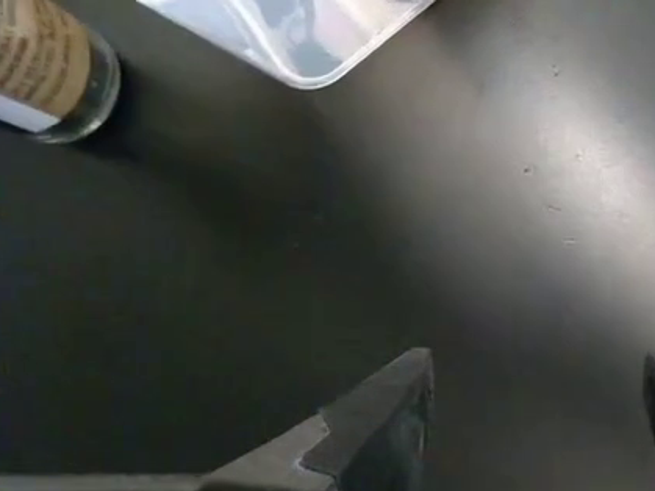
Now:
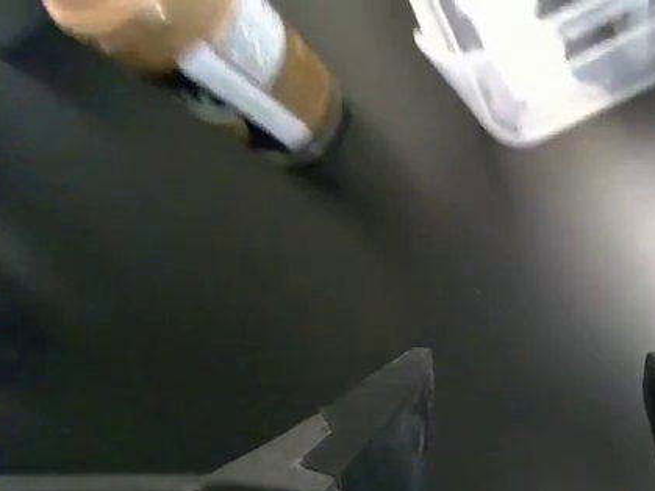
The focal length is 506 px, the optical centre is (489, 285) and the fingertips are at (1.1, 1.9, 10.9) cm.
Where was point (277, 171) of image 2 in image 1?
[54, 149]
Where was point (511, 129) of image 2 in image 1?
[307, 62]
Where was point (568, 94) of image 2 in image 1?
[367, 1]
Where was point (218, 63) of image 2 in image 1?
out of view
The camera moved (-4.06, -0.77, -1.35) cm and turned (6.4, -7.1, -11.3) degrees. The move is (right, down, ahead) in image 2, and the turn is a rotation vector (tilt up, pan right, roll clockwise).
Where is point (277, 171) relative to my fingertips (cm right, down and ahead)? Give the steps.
Match in image 1: (54, 149)
Lens distortion: small
Corrected for the turn = (54, 149) rotated by (-6.4, 7.1, 11.3) degrees = (188, 150)
Parallax in x = 188 - 277 = -89 px
Pixels from centre = 188 - 489 = -301 px
Depth = (focal length × move right - pixels from centre × move ahead) / parallax = (506 × (-4.06) - (-301) × (-1.35)) / (-89) = (-2054.36 - 406.35) / (-89) = -2460.71 / (-89) = 27.6 cm
Right of the camera = (x - centre x) × depth / focal length = (277 - 489) × 27.6 / 506 = -11.6 cm
Down from the camera = (y - centre y) × depth / focal length = (171 - 285) × 27.6 / 506 = -6.2 cm
Offset = (right, down, depth) - fingertips = (-11.6, -6.2, 27.6) - (1.1, 1.9, 10.9) = (-12.7, -8.1, 16.7) cm
Would the fingertips close on that exact spot? no
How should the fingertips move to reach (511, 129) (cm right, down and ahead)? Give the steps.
Match in image 1: (307, 62)
Lens distortion: small
Corrected for the turn = (307, 62) rotated by (-6.4, 7.1, 11.3) degrees = (419, 109)
Parallax in x = 419 - 511 = -92 px
Pixels from centre = 419 - 489 = -70 px
Depth = (focal length × move right - pixels from centre × move ahead) / parallax = (506 × (-4.06) - (-70) × (-1.35)) / (-92) = (-2054.36 - 94.5) / (-92) = -2148.86 / (-92) = 23.4 cm
Right of the camera = (x - centre x) × depth / focal length = (511 - 489) × 23.4 / 506 = 1.0 cm
Down from the camera = (y - centre y) × depth / focal length = (129 - 285) × 23.4 / 506 = -7.2 cm
Offset = (right, down, depth) - fingertips = (1.0, -7.2, 23.4) - (1.1, 1.9, 10.9) = (-0.1, -9.1, 12.5) cm
Would the fingertips close on that exact spot? no
